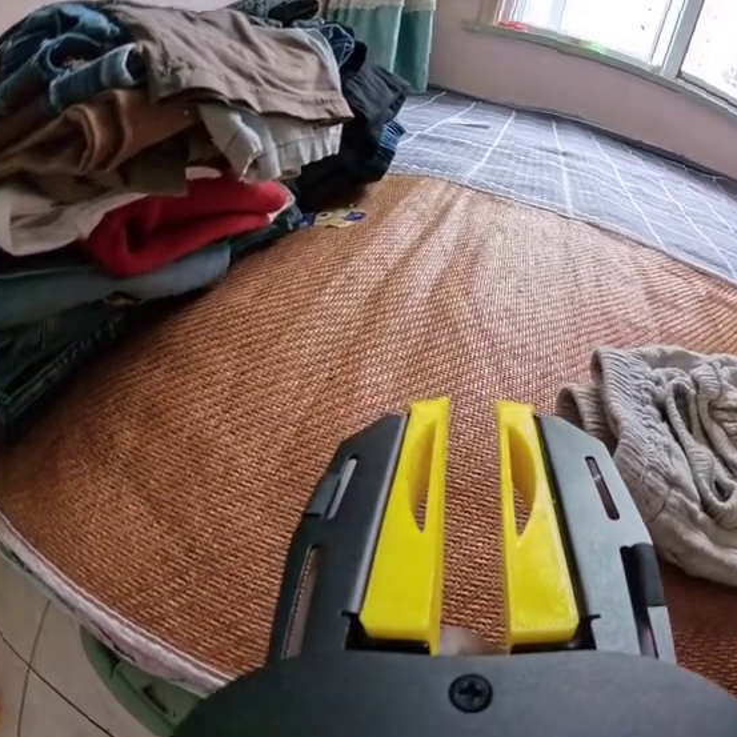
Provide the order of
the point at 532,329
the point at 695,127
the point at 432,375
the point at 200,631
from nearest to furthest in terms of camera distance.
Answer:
1. the point at 200,631
2. the point at 432,375
3. the point at 532,329
4. the point at 695,127

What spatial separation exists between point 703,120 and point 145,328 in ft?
18.41

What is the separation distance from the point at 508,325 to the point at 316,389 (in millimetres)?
447

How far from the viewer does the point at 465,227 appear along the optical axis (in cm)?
116.6

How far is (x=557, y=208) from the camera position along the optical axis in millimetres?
1390

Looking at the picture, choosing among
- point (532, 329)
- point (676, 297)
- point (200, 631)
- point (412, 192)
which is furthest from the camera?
point (412, 192)

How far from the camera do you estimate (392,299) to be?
83.1cm

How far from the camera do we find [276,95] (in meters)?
0.55

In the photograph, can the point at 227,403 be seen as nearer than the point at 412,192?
Yes

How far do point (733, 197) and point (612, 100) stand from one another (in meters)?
1.86

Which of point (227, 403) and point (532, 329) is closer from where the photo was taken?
point (227, 403)

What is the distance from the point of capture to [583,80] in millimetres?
3218

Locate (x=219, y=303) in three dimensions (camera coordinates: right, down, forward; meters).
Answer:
(-0.320, -0.138, 0.785)

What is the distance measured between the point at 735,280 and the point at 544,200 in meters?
1.03

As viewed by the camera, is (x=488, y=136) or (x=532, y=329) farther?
(x=488, y=136)

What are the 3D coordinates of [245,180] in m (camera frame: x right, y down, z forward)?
(-0.230, -0.325, 0.620)

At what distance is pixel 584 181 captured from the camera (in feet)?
5.93

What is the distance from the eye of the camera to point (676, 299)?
0.98 meters

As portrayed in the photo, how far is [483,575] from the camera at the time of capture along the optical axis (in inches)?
16.33

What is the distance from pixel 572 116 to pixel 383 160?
13.289ft

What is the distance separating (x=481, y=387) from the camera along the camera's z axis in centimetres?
64.9

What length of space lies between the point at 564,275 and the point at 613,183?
167.3 centimetres

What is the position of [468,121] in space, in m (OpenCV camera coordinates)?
(0.706, -2.109, 2.749)
